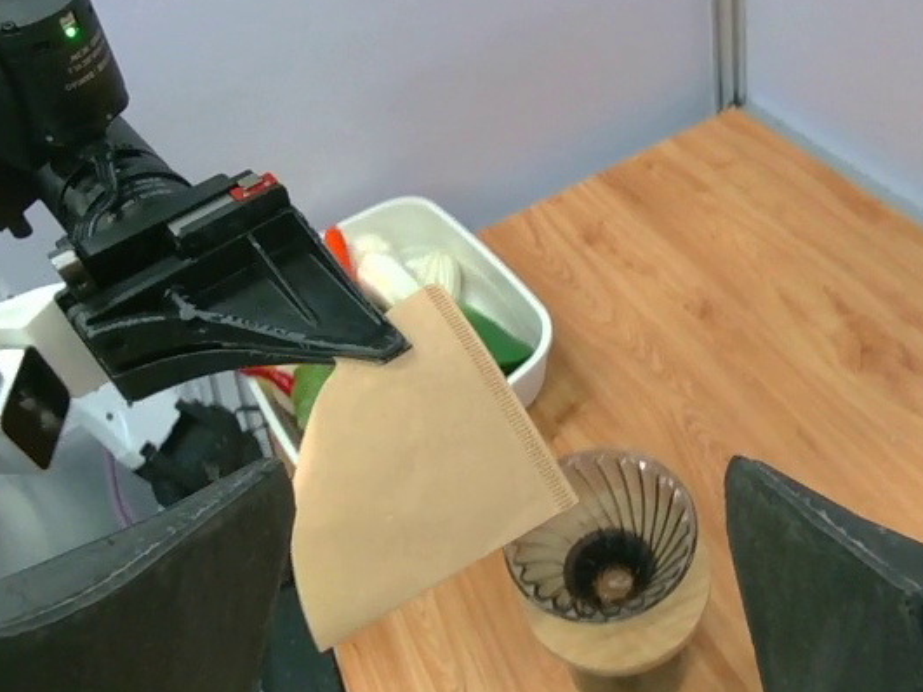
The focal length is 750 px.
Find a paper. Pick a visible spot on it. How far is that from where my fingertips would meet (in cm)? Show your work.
Where the fingertips would meet: pixel (480, 479), depth ≈ 14.9 cm
Paper: pixel (428, 479), depth ≈ 30.3 cm
Ahead = object depth − fingertip depth = 30.3 − 14.9 = 15.4 cm
Right of the fingertips ≈ -2.7 cm
Down from the fingertips ≈ 1.9 cm
Straight-line distance = √(ahead² + right² + down²) = √(15.4² + (-2.7)² + 1.9²) = 15.7 cm
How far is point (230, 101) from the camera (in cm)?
77.9
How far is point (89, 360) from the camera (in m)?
0.325
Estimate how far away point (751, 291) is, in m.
0.772
